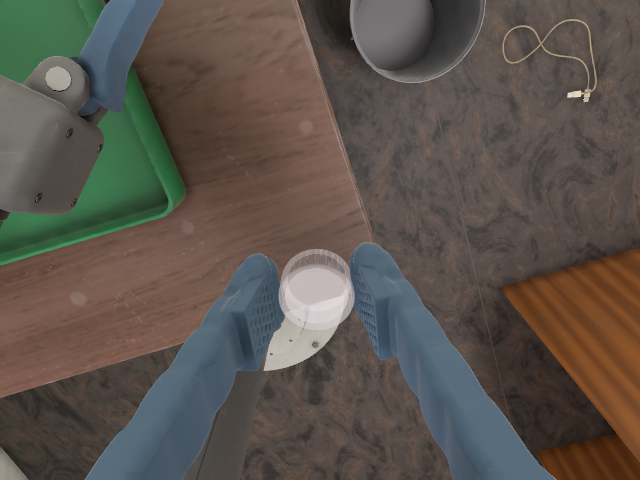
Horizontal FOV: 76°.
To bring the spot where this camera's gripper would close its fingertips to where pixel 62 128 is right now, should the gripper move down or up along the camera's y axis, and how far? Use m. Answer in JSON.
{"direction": "up", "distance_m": 0.060}

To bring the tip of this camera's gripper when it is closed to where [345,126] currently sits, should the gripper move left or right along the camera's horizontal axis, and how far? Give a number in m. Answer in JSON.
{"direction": "right", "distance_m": 0.068}

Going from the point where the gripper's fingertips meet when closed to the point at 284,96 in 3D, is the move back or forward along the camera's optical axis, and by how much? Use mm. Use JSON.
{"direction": "forward", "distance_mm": 111}

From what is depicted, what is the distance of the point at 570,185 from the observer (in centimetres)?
111.7

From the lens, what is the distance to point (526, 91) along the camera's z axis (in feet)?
3.379

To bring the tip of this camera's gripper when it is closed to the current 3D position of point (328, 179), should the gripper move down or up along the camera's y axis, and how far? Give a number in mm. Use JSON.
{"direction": "up", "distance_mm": 64}

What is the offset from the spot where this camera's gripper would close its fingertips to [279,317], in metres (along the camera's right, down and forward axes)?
(-0.015, 0.014, -0.004)

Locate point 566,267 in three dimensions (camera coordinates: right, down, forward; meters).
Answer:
(0.726, 0.081, 1.209)

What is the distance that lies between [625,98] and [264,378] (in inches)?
51.46

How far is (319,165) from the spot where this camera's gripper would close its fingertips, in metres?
0.148

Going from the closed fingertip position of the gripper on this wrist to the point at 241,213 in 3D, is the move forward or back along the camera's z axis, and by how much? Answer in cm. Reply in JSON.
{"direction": "forward", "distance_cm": 14.3}

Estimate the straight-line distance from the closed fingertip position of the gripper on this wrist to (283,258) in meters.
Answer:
0.160

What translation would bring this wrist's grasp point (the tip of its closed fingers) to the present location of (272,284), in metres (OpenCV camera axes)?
(-0.018, -0.001, -0.011)

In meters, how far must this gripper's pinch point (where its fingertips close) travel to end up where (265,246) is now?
0.160

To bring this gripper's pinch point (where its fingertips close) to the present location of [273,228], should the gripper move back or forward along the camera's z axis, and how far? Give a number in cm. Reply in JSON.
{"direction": "forward", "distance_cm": 14.8}

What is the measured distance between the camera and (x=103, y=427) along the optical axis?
1473 mm

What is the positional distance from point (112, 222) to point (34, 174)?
168mm

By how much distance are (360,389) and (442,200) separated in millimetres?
696

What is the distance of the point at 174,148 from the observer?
11.86 inches

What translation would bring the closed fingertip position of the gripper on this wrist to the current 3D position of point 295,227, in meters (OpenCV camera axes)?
(-0.018, -0.029, 0.147)
